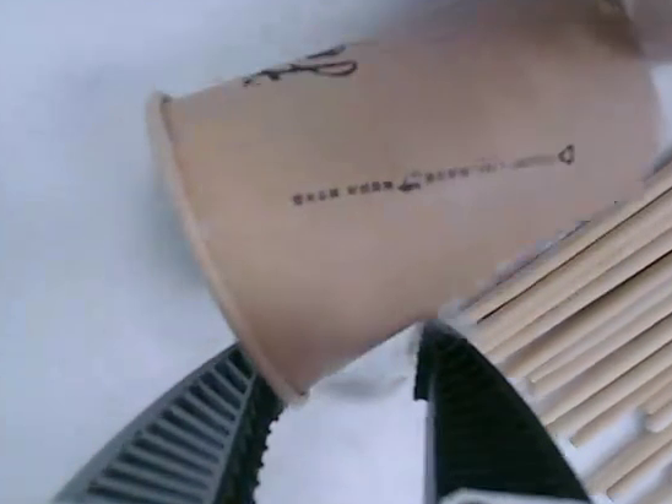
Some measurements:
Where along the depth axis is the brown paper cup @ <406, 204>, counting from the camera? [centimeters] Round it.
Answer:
10 cm
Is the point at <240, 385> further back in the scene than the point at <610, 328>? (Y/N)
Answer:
N
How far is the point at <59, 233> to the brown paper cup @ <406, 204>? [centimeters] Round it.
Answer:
12 cm
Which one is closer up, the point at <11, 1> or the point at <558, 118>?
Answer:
the point at <558, 118>
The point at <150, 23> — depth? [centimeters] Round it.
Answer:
15 cm
